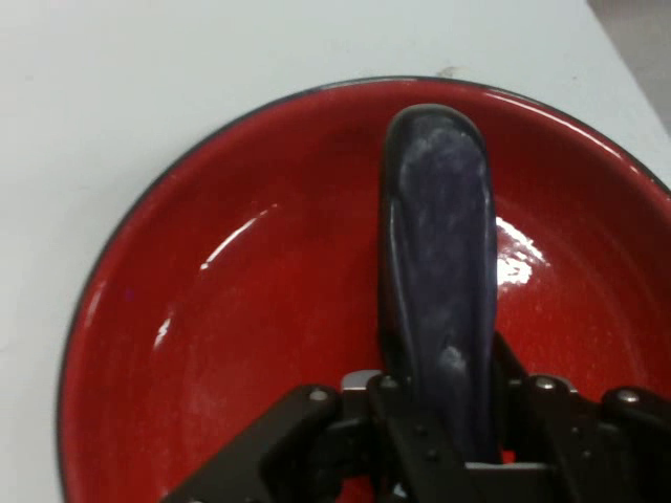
Camera distance of the red plate at (210,314), in cm? Leave out the unit.
Answer: 25.2
How far into the scene is the spot at (277,217), counting from the camera, in cm? Leave out the unit.
Answer: 26.2
depth of the spot at (596,192)
In cm, please. Leave out the unit.
Answer: 24.1
Find the depth of the spot at (69,169). In cm, please. Leave out the unit.
Answer: 29.7
Can you measure the spot at (277,217) to the red plate at (210,314), in cm? Leave out the unit.
Answer: 4.8
How far is the spot at (136,112) from me, looking through this camera, in cm? Leave out the unit.
Answer: 30.2
